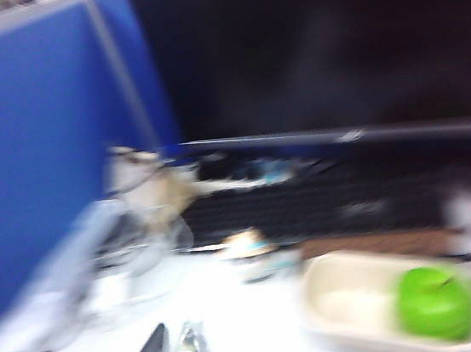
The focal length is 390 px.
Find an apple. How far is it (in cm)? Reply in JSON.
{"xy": [434, 306], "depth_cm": 36.5}
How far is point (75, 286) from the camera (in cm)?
64.3
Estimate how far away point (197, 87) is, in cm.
63.7
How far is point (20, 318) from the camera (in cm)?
59.2
